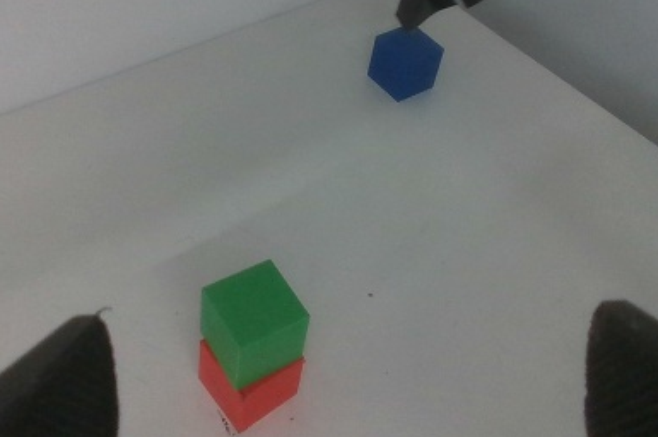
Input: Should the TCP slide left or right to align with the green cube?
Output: left
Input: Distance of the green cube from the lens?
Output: 464 mm
